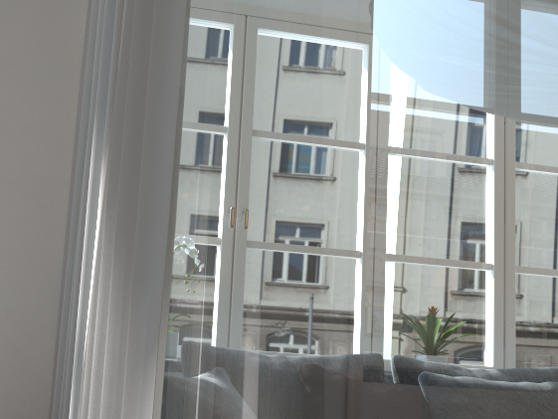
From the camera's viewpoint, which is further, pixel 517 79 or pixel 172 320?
pixel 172 320

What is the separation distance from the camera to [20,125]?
290cm

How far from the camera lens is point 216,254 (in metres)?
1.21

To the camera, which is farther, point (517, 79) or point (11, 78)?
point (11, 78)

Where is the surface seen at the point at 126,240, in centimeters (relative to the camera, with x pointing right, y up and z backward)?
(-20, -4, -117)

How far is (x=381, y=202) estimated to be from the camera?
68 cm

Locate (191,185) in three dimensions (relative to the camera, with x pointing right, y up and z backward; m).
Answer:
(-0.14, 0.04, -1.43)

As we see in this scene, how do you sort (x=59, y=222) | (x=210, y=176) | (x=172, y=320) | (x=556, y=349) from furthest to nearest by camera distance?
(x=59, y=222) > (x=172, y=320) > (x=210, y=176) > (x=556, y=349)

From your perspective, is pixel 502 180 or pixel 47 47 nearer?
pixel 502 180

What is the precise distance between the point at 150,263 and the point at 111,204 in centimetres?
10

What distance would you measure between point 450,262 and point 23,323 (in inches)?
96.0

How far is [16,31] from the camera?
295 cm

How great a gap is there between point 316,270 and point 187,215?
0.66 m

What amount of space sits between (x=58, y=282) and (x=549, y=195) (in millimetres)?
2542

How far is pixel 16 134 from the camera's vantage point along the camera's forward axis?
2889 mm

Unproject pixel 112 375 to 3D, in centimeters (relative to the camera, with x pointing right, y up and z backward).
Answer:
(-22, -22, -113)

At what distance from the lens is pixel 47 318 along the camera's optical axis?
9.24 feet

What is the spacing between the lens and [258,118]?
1.06 m

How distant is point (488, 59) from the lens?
1.79ft

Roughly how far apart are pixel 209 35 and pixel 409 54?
800mm

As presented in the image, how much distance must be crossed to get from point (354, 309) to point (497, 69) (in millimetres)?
248

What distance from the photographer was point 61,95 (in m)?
2.96

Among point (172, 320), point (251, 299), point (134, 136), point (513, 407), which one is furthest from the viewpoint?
point (172, 320)
